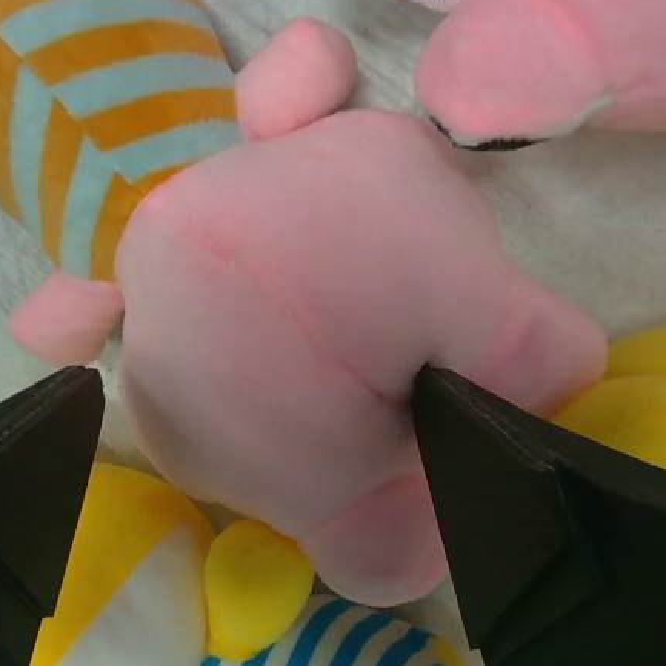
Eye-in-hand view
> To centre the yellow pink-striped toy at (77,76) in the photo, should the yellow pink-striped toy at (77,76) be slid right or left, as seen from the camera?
Right.
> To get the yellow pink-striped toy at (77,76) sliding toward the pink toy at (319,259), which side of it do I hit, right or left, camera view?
Left.
